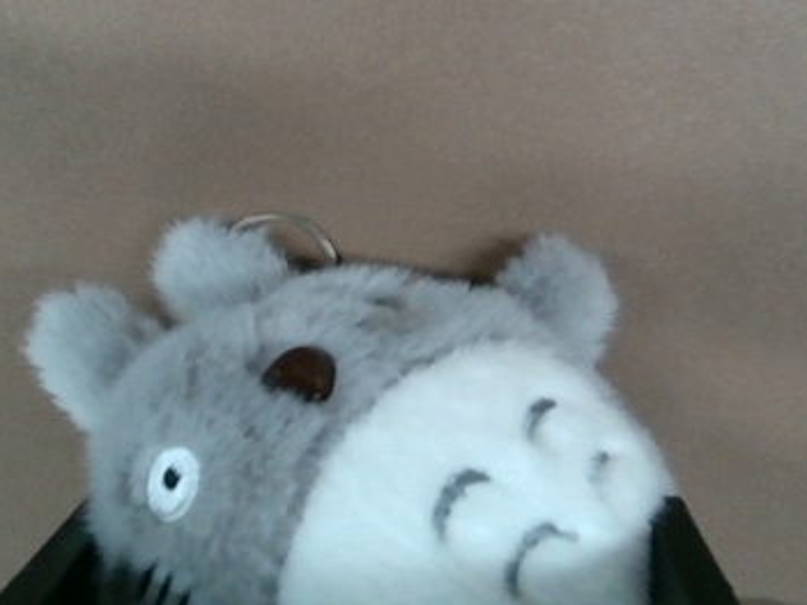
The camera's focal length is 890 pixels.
The small plush toy sits 57 millimeters from the gripper's fingertips.
